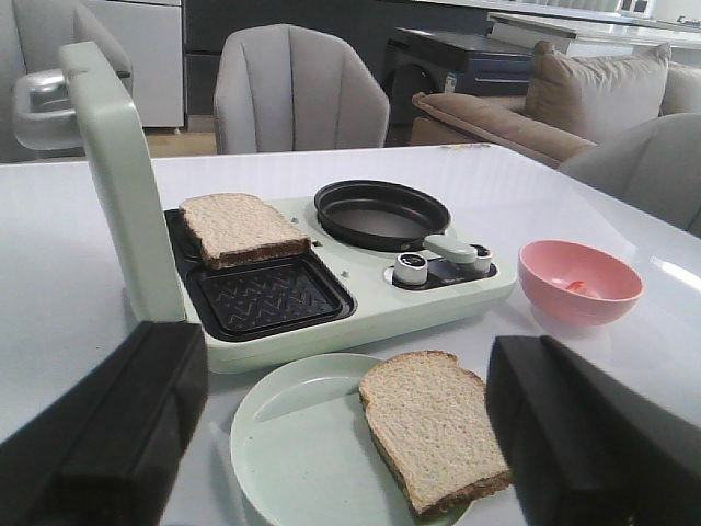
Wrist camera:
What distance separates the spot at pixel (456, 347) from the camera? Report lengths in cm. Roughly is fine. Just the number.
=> 55
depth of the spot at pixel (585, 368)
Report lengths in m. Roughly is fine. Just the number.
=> 0.09
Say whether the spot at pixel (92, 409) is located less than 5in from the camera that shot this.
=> Yep.
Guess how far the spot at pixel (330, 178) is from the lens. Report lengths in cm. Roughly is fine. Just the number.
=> 92
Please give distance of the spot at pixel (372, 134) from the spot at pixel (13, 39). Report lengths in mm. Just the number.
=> 1016
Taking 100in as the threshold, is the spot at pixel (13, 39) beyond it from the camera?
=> Nope.
